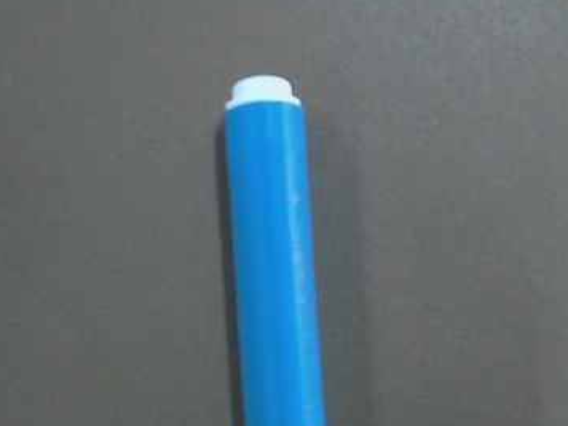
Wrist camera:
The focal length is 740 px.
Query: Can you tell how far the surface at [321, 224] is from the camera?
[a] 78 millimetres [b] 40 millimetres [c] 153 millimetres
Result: c
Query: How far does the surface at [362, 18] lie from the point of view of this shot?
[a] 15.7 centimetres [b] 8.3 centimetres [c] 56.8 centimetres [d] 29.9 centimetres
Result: a
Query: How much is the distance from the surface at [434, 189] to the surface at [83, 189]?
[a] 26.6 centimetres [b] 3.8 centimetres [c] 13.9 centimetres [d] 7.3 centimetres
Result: d
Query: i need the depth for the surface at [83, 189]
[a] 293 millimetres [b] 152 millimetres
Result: b
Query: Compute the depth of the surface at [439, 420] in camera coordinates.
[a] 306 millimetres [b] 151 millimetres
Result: b
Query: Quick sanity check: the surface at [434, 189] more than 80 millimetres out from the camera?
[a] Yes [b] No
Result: a
